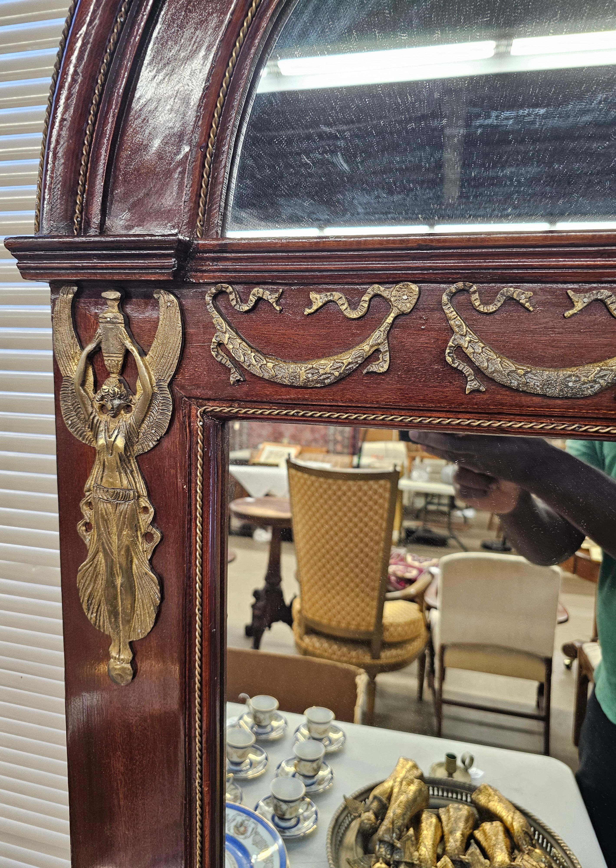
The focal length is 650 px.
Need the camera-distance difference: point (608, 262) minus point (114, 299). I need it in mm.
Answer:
-82 millimeters.
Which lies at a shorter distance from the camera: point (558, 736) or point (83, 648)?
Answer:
Point (558, 736).
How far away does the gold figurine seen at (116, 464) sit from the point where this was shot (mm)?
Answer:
499 millimeters.
